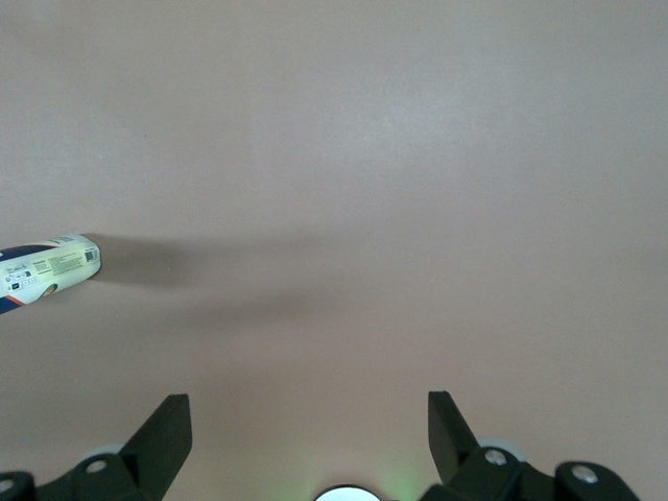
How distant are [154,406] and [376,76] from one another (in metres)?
0.64

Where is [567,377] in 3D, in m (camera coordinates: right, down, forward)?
(0.384, 0.209, 0.667)

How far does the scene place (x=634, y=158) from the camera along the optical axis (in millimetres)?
595

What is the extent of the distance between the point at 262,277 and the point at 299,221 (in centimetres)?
10.6

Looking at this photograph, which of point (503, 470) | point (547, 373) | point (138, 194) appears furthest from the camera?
point (547, 373)

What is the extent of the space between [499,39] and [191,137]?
1.527 ft

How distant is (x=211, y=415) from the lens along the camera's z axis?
27.21 inches

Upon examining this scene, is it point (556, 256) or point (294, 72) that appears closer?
point (294, 72)

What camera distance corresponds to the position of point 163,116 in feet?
1.95

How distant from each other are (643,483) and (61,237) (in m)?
1.06

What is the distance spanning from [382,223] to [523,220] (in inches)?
8.50

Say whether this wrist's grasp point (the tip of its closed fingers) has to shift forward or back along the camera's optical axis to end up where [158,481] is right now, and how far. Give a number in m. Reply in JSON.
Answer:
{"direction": "back", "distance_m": 0.039}

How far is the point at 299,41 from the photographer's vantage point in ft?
1.87

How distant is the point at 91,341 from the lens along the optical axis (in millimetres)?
667

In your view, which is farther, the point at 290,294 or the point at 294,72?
the point at 290,294

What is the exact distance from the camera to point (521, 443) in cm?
69.3

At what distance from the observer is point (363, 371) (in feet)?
2.20

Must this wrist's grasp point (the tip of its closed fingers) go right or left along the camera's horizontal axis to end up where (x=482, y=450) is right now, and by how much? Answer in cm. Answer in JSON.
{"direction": "right", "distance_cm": 5.0}

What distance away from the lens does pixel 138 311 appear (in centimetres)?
65.4

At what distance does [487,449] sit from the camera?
0.11 meters

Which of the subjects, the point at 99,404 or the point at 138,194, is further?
the point at 99,404

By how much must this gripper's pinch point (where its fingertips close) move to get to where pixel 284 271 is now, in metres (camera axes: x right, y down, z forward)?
(-0.071, -0.029, 0.474)

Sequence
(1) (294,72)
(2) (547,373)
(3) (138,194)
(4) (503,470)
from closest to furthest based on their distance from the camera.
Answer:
1. (4) (503,470)
2. (1) (294,72)
3. (3) (138,194)
4. (2) (547,373)

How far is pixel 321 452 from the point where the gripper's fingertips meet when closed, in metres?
0.61

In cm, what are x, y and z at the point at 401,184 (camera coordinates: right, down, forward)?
(9.7, -10.2, 60.8)

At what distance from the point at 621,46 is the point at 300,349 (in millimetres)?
652

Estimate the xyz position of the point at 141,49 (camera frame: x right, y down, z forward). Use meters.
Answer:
(-0.280, -0.291, 0.575)
